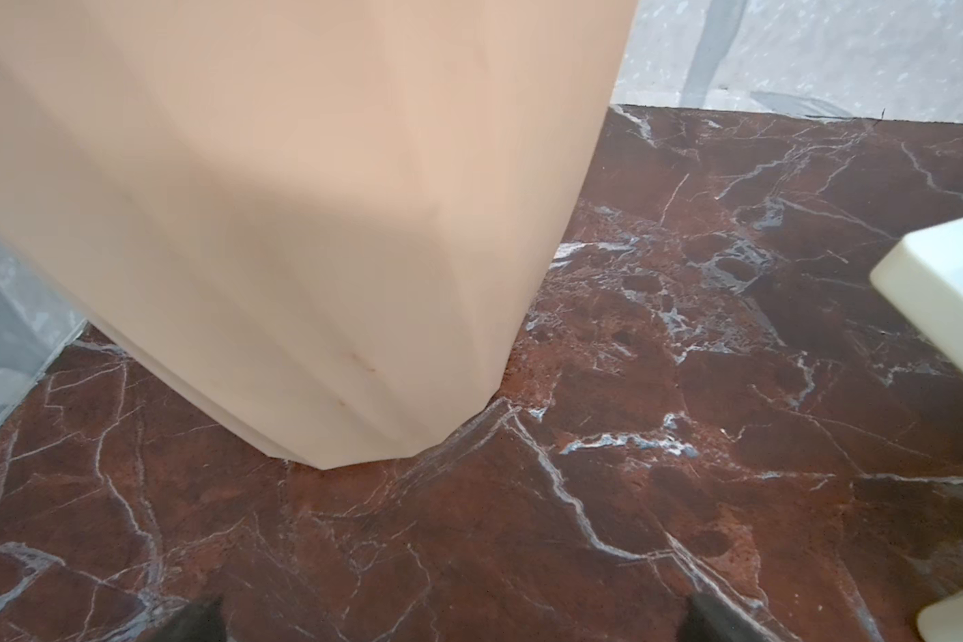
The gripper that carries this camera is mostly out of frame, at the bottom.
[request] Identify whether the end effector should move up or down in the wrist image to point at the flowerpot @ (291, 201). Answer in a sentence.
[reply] Seen from the hand camera, aiming at the flowerpot @ (291, 201) calls for a shift up.
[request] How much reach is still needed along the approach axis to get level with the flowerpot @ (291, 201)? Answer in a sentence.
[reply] Only counting the approach direction, the flowerpot @ (291, 201) is forward of the fingertip plane by 0.6 inches.
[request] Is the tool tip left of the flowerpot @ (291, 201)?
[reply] Nope.
